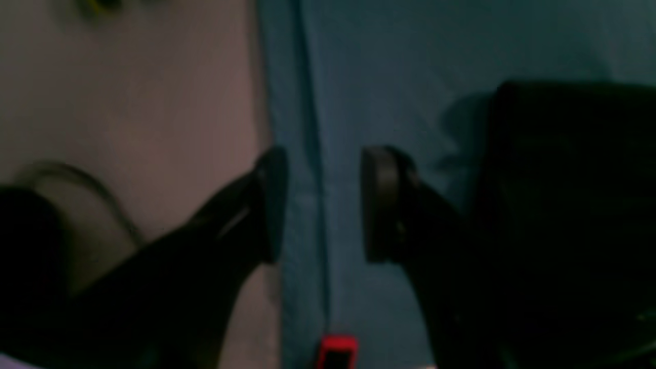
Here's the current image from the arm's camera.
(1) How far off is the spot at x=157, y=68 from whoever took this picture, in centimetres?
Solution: ~16.4 cm
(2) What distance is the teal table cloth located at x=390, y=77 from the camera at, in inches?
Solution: ~7.1 in
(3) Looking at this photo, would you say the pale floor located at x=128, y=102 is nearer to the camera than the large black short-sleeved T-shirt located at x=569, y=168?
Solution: yep
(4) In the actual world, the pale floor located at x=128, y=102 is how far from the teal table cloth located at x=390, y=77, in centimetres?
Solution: ~16.2 cm
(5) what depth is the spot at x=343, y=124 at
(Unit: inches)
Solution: ~7.2 in
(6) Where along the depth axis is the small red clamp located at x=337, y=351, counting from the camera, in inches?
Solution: ~8.4 in
